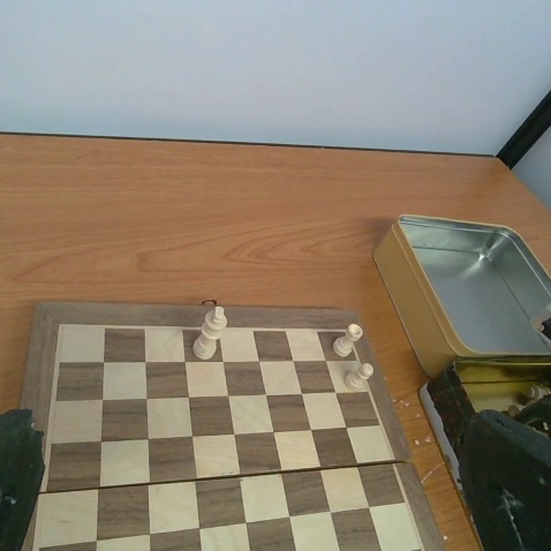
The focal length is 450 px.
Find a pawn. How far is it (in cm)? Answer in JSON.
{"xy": [345, 344], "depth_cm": 39.1}
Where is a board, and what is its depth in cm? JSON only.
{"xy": [135, 413], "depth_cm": 31.5}
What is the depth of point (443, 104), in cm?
72.5
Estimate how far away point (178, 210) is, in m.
0.498
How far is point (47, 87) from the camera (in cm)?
51.0
